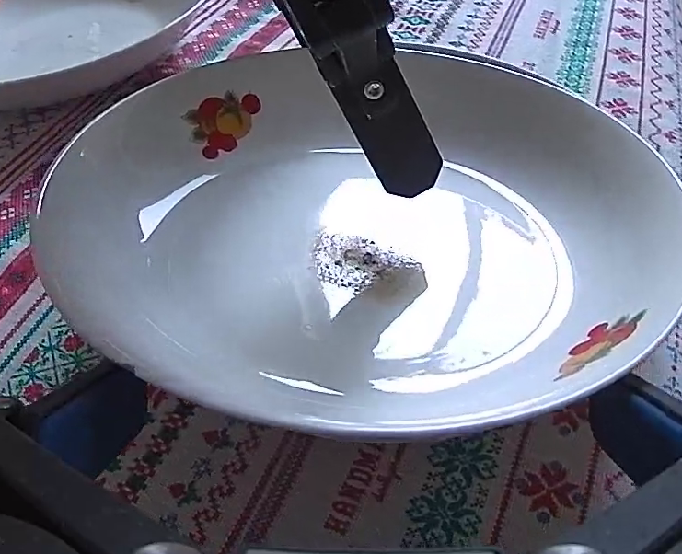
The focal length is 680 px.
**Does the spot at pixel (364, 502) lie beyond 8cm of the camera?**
yes

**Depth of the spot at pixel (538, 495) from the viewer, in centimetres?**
17.3cm

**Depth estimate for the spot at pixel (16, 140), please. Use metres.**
0.286m

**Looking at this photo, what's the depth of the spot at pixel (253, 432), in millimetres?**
188mm

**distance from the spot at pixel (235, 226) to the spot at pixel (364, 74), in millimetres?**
53mm

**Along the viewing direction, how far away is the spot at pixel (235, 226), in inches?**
7.0in

